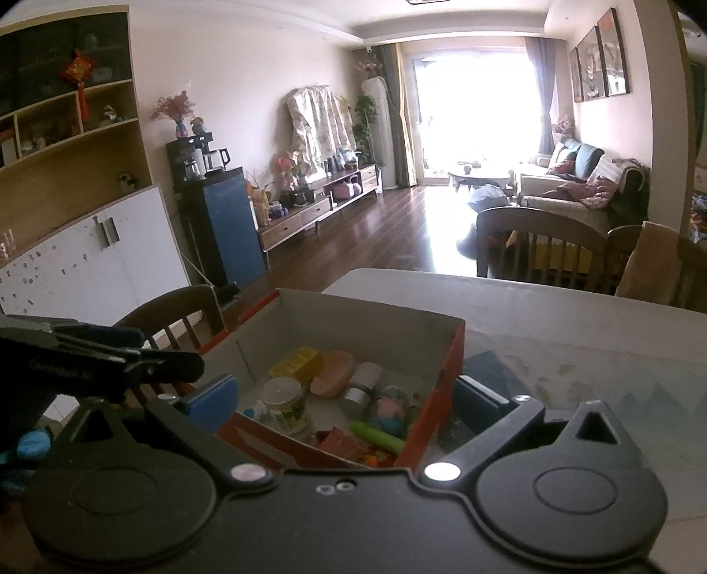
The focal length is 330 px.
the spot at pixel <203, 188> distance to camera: 77.7 in
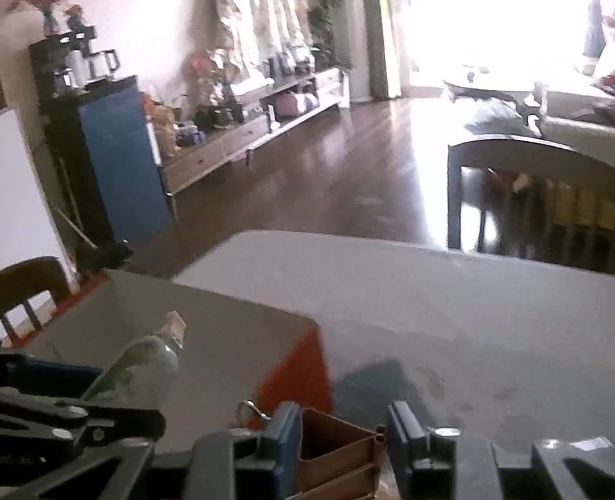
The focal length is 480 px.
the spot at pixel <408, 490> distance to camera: 3.6 in
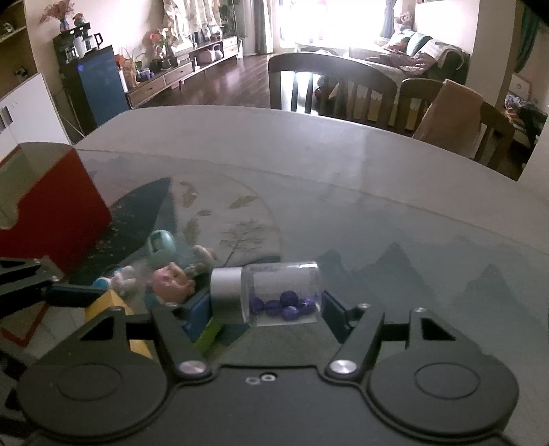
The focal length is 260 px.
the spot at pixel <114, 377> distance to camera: 1.9 in
